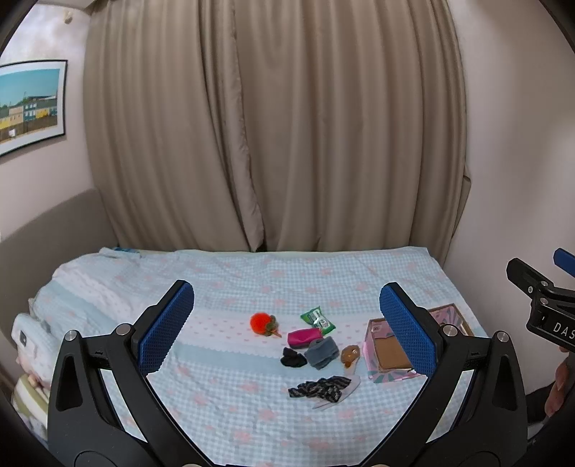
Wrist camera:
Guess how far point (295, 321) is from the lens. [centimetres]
70.2 centimetres

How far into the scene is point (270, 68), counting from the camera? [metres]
0.781 metres

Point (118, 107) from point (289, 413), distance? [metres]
1.503 metres

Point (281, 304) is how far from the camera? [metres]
0.769 metres

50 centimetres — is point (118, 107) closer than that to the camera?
no

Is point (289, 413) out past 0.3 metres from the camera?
yes

